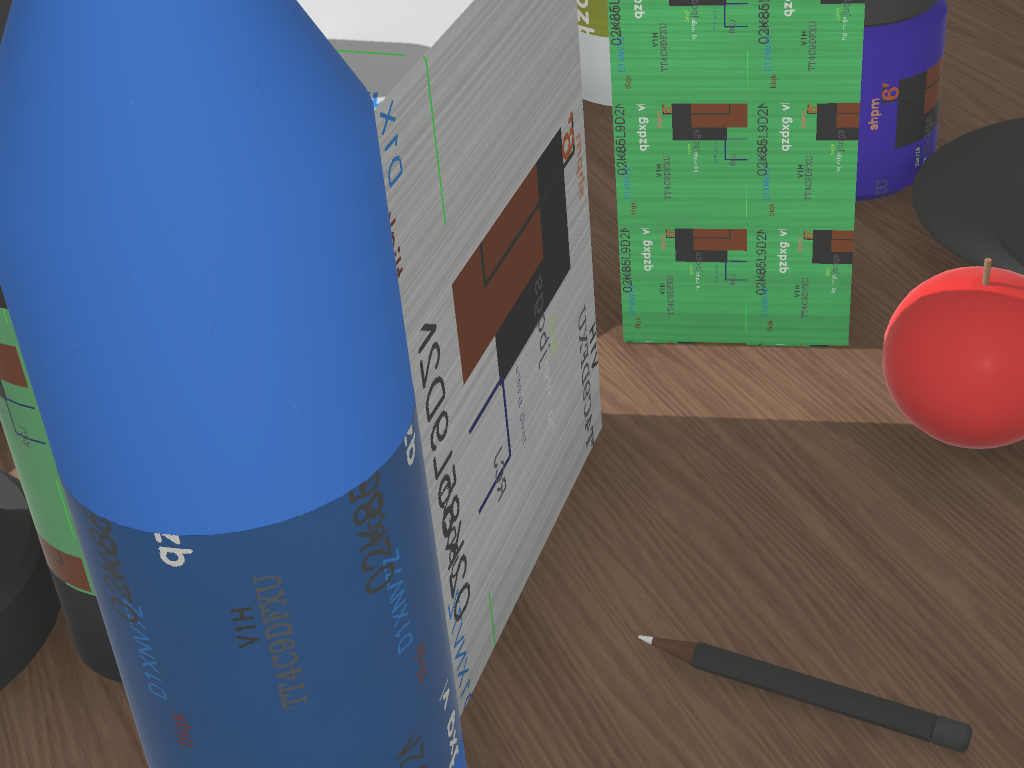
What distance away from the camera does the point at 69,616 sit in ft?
1.762

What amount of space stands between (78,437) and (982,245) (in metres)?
0.474

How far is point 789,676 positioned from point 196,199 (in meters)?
0.277

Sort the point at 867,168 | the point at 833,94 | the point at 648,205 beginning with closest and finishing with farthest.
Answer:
the point at 833,94
the point at 648,205
the point at 867,168

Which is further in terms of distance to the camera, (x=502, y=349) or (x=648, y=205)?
(x=648, y=205)

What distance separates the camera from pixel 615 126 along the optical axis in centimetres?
62.5

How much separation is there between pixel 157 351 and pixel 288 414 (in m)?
0.032

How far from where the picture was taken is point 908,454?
60.7cm

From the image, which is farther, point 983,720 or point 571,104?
point 571,104

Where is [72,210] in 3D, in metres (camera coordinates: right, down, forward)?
(-0.086, -0.034, 0.314)

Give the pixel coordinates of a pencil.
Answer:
(820, 693)

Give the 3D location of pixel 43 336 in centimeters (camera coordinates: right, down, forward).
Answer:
(-9.9, -1.0, 33.7)

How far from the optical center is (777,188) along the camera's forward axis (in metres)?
0.630

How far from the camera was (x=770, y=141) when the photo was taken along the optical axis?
0.618 metres

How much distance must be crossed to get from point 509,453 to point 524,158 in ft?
0.318

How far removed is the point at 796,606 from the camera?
544 mm

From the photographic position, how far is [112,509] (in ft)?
1.181

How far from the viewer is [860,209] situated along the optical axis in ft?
2.499
